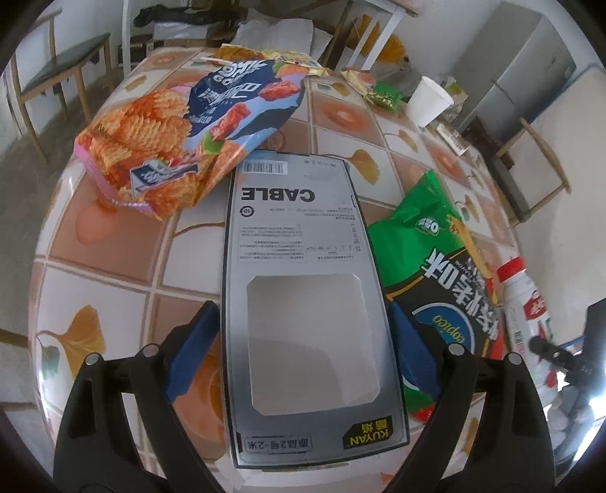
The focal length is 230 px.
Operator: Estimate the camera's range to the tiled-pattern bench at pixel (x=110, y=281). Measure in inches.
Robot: Depth: 4.0 in.
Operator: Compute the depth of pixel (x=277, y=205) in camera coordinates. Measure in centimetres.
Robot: I'd say 13.1 cm.
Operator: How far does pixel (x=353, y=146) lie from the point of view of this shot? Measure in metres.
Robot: Its depth is about 0.240 m.
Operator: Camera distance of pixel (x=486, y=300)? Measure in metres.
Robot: Looks like 0.127 m.
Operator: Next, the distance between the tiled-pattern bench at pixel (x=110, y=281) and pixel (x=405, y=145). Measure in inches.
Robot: Straight line: 14.2 in.
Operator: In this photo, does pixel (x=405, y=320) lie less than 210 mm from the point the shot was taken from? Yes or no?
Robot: Yes.
